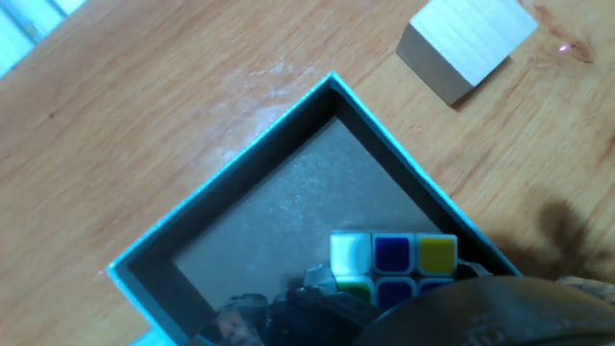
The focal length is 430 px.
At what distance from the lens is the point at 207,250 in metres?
0.277

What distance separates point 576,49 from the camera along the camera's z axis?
281 mm

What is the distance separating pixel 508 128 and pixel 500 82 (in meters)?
0.030

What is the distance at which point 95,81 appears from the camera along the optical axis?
0.938 feet

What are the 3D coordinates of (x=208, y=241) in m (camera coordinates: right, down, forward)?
(-0.067, 0.042, 0.278)

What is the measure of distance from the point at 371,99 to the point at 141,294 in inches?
6.93

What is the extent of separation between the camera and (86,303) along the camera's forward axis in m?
0.280

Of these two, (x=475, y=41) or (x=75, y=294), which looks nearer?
(x=475, y=41)

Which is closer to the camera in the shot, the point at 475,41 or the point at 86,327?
the point at 475,41

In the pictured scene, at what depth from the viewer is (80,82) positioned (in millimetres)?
286

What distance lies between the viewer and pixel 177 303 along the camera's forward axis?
24.2 cm

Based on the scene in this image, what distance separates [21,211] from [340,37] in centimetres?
23.6

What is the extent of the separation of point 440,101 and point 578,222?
0.115 m

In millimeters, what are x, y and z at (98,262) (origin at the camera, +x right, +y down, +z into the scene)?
(-138, 56, 281)

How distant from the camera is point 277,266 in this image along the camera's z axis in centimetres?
27.6

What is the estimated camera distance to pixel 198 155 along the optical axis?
0.283 m

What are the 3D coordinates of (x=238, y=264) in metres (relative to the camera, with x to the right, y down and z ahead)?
(-0.048, 0.056, 0.277)

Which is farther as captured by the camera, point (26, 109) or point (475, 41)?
point (26, 109)

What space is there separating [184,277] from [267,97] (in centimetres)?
12.6

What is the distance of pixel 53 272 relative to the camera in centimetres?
28.1

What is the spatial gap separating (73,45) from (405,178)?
232 millimetres
